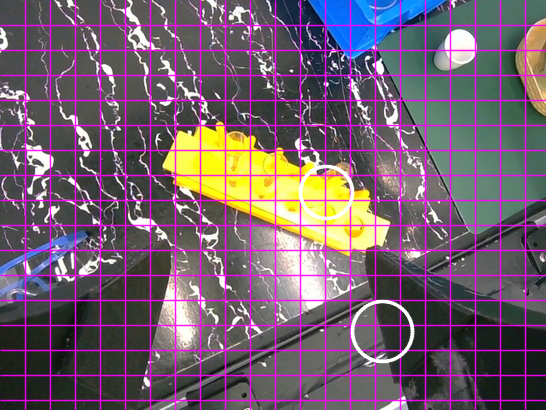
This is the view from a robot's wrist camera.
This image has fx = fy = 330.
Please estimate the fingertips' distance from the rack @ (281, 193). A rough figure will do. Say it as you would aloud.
eighteen centimetres
